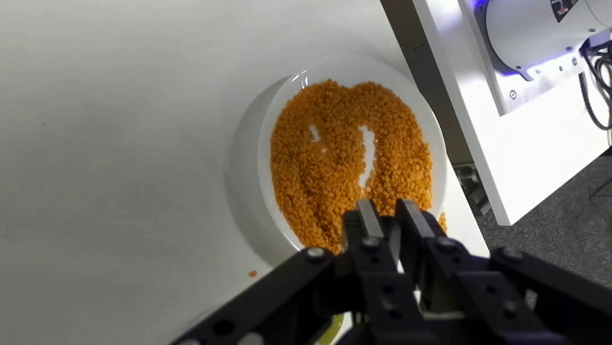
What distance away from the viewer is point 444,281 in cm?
11.2

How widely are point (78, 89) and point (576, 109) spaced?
84.6cm

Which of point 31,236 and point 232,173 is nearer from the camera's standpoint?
point 31,236

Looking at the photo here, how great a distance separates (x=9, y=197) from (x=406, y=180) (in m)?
0.29

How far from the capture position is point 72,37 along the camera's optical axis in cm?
27.3

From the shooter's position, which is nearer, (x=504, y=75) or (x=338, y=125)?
(x=338, y=125)

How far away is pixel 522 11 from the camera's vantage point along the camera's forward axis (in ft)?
2.03

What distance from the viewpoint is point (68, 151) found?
0.870 feet

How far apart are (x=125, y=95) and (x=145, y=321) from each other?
0.500ft

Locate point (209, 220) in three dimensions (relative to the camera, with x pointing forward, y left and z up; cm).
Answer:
(29.4, 6.9, -3.5)

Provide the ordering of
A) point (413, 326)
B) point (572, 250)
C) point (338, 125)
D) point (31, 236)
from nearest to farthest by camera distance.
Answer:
point (413, 326) < point (31, 236) < point (338, 125) < point (572, 250)

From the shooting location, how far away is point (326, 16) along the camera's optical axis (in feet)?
1.17

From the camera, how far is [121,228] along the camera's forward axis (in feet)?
0.89

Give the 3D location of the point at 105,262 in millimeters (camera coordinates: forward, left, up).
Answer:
(266, 130, -58)

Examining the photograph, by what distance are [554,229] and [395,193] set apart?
6.479ft

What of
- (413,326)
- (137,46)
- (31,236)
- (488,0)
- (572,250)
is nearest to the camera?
(413,326)

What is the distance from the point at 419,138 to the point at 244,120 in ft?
0.53

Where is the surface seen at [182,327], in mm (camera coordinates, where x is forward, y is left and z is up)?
(277, 84, -105)

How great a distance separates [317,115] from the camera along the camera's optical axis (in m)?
0.33

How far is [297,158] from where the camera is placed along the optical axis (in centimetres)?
30.8

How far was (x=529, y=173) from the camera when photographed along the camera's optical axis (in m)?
0.71

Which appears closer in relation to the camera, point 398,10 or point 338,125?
point 338,125

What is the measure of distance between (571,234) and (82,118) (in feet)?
7.49
